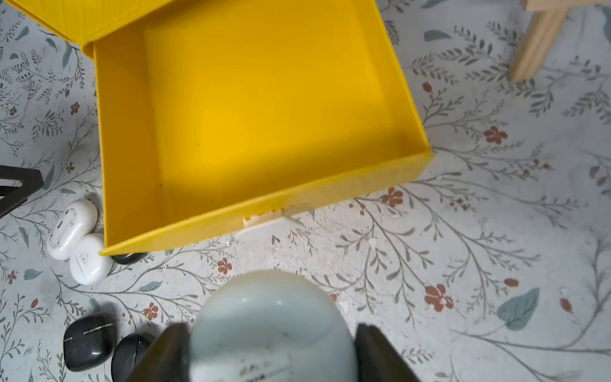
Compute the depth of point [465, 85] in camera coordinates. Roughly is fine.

28 centimeters or so.

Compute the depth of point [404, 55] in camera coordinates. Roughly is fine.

29 centimeters or so.

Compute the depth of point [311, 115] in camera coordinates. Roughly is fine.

22 centimeters or so.

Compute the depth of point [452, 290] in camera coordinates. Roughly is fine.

25 centimeters or so.

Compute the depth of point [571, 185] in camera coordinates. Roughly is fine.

25 centimeters or so.

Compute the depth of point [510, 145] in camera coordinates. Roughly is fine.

26 centimeters or so.

